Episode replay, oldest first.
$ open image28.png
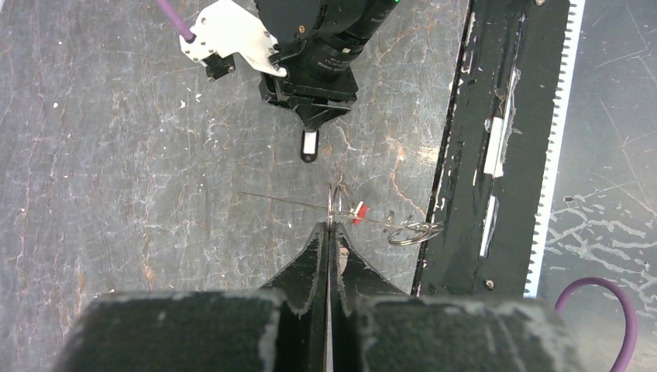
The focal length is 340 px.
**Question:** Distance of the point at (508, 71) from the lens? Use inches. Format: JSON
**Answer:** {"value_in": 15.9}

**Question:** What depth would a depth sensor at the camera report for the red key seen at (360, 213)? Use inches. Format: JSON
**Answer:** {"value_in": 16.0}

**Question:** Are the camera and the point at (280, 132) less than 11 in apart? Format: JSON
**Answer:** {"value": false}

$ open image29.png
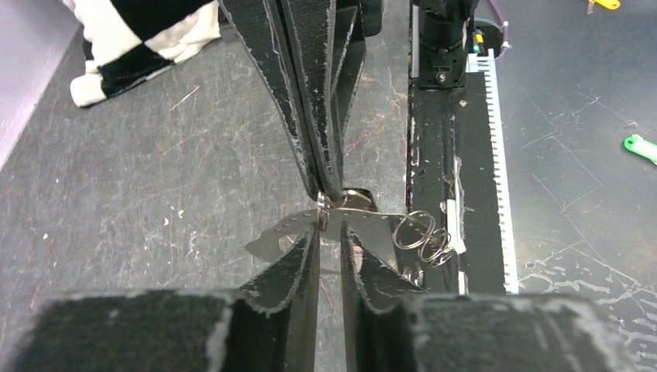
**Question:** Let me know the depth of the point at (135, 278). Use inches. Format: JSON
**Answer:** {"value_in": 18.5}

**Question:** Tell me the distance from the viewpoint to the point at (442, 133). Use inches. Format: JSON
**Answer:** {"value_in": 19.3}

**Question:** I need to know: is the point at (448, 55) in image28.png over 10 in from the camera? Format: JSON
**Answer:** {"value": true}

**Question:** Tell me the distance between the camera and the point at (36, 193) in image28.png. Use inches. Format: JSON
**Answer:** {"value_in": 18.6}

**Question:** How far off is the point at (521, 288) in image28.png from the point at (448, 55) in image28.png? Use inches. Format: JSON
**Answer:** {"value_in": 11.4}

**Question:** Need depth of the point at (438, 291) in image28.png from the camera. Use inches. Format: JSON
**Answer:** {"value_in": 15.1}

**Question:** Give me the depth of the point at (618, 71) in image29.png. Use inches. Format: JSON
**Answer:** {"value_in": 19.3}

